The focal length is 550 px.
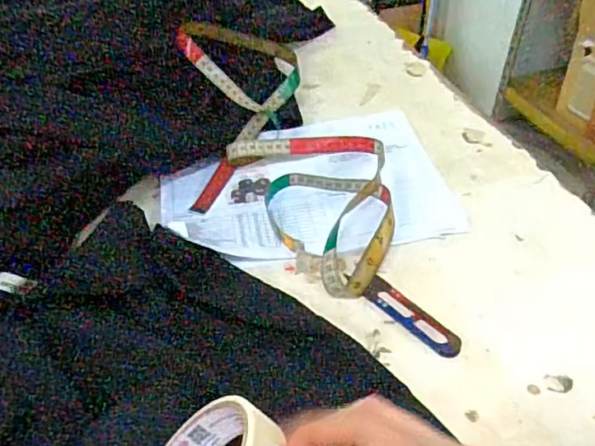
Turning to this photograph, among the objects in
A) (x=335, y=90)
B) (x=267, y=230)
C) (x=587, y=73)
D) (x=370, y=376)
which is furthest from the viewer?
(x=587, y=73)

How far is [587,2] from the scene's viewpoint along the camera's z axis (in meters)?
1.406

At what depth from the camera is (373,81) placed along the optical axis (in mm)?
729

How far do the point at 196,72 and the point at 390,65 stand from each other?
27.2 centimetres

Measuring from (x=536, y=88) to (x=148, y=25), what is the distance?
1339mm

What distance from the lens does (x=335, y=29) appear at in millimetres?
830

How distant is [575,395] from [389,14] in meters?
1.871

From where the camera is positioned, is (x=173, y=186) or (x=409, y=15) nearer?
(x=173, y=186)

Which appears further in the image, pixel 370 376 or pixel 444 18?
pixel 444 18

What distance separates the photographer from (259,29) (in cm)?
75.5

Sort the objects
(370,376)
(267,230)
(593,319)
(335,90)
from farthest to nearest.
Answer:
(335,90), (267,230), (593,319), (370,376)

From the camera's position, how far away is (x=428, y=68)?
29.36 inches

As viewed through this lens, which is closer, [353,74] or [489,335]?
[489,335]

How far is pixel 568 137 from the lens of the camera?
1572mm

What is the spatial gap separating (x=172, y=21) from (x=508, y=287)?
480 mm

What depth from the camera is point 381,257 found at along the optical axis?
1.626ft

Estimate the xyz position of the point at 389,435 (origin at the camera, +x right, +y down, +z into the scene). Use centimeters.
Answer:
(3.8, 8.8, 22.9)

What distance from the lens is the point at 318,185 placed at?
572 millimetres

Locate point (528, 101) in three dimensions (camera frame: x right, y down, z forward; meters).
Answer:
(0.702, -0.369, 1.679)

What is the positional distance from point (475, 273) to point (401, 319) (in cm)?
8.7

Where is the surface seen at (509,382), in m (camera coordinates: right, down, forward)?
(0.159, 0.119, 0.414)

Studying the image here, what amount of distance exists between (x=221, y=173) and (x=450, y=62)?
166.1cm

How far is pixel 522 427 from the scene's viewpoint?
388mm
